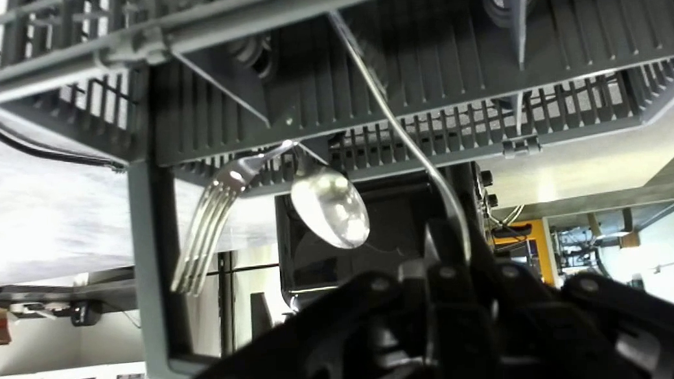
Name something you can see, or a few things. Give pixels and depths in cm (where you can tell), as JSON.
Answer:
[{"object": "spoon", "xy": [330, 208], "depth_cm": 27.4}, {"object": "fork", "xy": [203, 234]}]

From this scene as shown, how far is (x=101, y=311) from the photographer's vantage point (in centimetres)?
332.3

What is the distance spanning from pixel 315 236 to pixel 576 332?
484 mm

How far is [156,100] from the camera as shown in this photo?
9.15 inches

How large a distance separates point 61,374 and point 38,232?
102.35 inches

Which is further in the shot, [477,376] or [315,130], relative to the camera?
[315,130]

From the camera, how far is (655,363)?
0.102 m

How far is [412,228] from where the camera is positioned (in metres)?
0.540

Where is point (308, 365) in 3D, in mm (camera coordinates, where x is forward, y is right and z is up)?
(94, -6, -35)

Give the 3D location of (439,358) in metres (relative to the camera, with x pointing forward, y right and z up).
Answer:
(0.085, 0.019, -0.031)

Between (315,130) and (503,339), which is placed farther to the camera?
(315,130)

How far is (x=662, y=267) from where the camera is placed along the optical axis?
4.214 meters

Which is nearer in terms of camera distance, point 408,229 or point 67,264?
point 408,229

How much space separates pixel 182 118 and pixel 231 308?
2.301 m

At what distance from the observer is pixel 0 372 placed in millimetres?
2860

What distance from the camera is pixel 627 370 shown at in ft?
0.260

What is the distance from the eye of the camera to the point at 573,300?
0.114 meters

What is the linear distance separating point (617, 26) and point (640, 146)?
56.5 centimetres
